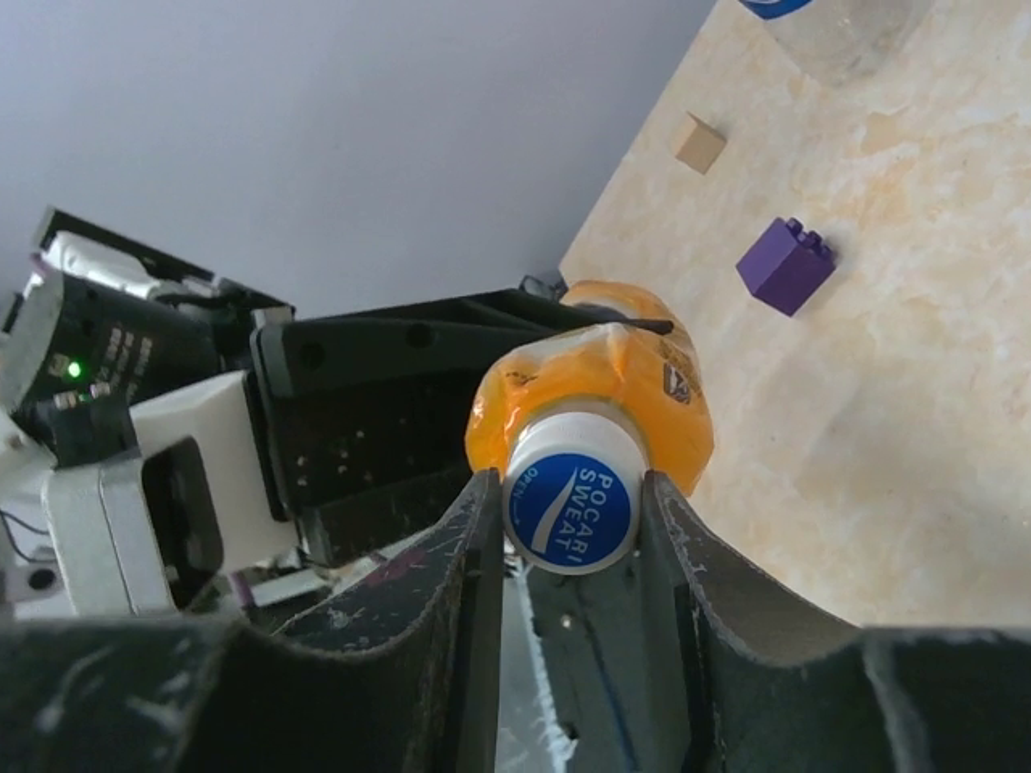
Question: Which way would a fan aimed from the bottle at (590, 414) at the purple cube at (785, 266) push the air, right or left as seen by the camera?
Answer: right

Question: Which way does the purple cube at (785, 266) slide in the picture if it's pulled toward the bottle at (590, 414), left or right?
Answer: left

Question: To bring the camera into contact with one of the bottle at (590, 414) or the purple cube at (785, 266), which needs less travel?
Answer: the bottle

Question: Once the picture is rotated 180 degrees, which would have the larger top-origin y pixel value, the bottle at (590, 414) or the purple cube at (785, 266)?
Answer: the purple cube

